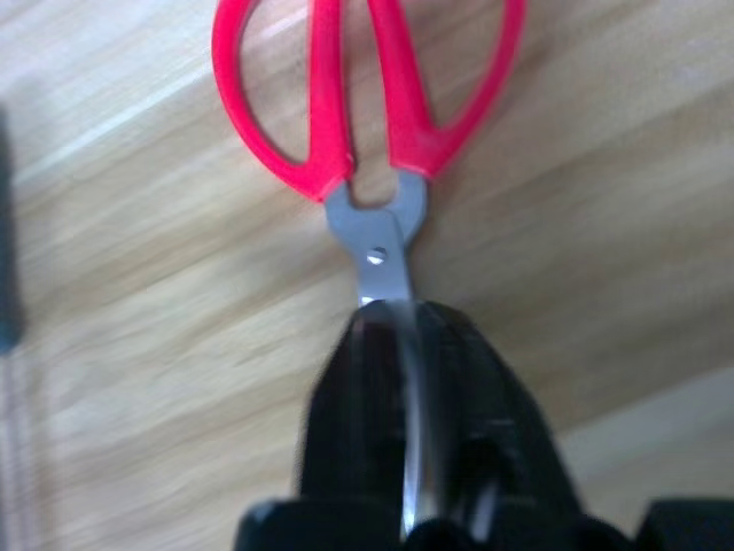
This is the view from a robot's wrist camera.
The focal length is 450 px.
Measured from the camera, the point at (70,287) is 0.146 metres away.
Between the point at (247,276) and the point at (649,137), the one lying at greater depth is the point at (247,276).
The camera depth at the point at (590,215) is 0.108 metres.
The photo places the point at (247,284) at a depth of 0.130 metres.
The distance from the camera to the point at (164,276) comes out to 0.137 metres.
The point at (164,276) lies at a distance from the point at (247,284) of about 0.028 metres.
